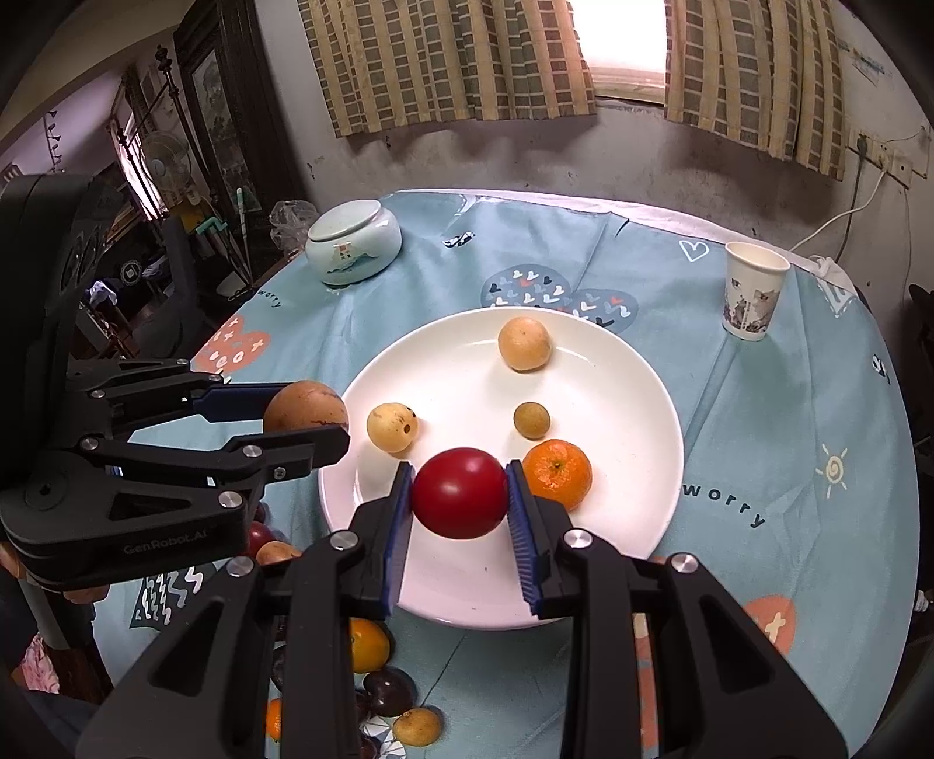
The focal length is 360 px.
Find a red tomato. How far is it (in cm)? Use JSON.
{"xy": [459, 491], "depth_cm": 10.1}
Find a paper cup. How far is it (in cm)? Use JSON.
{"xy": [757, 270], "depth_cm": 22.3}
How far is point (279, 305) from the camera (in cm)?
45.6
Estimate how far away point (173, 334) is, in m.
1.391
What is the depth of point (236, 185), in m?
1.244
